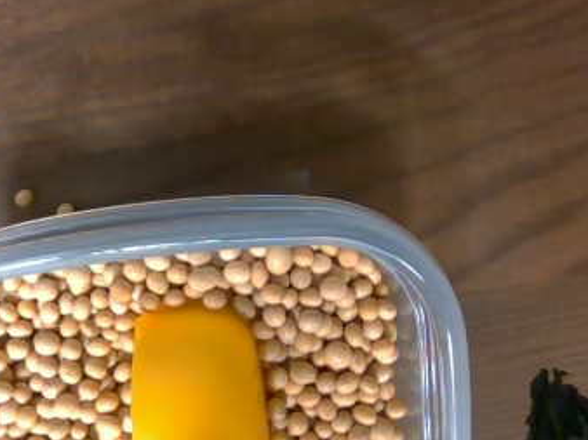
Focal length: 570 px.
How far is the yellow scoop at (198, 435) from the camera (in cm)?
16.3
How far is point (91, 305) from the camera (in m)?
0.163
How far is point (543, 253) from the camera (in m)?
0.217
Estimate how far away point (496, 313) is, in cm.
22.3
